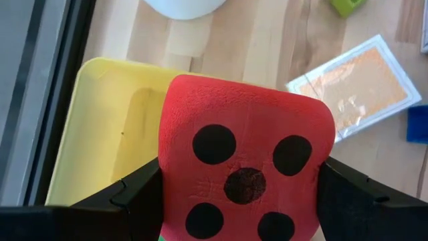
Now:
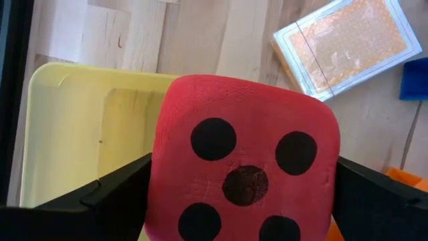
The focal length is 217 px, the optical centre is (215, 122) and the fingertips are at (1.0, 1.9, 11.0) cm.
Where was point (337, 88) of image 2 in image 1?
[345, 132]
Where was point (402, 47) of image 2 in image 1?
[403, 96]
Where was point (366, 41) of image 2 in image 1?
[369, 90]
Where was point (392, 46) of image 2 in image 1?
[393, 95]
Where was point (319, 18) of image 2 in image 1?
[325, 71]
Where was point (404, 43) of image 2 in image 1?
[404, 92]
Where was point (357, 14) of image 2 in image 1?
[359, 68]
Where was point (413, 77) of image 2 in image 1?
[416, 121]
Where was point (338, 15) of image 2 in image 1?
[342, 69]
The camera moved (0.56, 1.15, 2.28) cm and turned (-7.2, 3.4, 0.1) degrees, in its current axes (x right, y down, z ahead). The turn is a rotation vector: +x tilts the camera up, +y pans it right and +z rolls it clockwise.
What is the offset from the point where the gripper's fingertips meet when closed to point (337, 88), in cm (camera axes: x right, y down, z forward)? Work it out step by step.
Same point in image 1: (345, 132)
Lens distortion: small
Corrected for the turn = (345, 132) rotated by (7.2, -3.4, -0.1) degrees = (328, 105)
Disparity in y = 105 - 88 = 17 px
Pixels from centre = 105 - 122 = -17 px
Depth = (focal length * move down - pixels from centre * move ahead) / disparity = (217 * 1.15 - (-17) * 2.28) / 17 = (249.55 - (-38.76)) / 17 = 288.31 / 17 = 17.0 cm
Right of the camera = (x - centre x) * depth / focal length = (337 - 215) * 17.0 / 217 = 9.6 cm
Down from the camera = (y - centre y) * depth / focal length = (88 - 122) * 17.0 / 217 = -2.7 cm
Offset = (right, down, depth) - fingertips = (9.6, -2.7, 17.0) - (1.0, 1.9, 11.0) = (8.6, -4.6, 6.0) cm
Between the fingers? no
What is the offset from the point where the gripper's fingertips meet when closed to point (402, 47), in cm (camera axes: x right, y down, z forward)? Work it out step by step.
Same point in image 1: (403, 96)
Lens distortion: small
Corrected for the turn = (403, 96) rotated by (7.2, -3.4, -0.1) degrees = (385, 69)
Disparity in y = 69 - 47 = 22 px
Pixels from centre = 69 - 122 = -53 px
Depth = (focal length * move down - pixels from centre * move ahead) / disparity = (217 * 1.15 - (-53) * 2.28) / 22 = (249.55 - (-120.84)) / 22 = 370.39 / 22 = 16.8 cm
Right of the camera = (x - centre x) * depth / focal length = (402 - 215) * 16.8 / 217 = 14.5 cm
Down from the camera = (y - centre y) * depth / focal length = (47 - 122) * 16.8 / 217 = -5.8 cm
Offset = (right, down, depth) - fingertips = (14.5, -5.8, 16.8) - (1.0, 1.9, 11.0) = (13.5, -7.7, 5.8) cm
Between the fingers? no
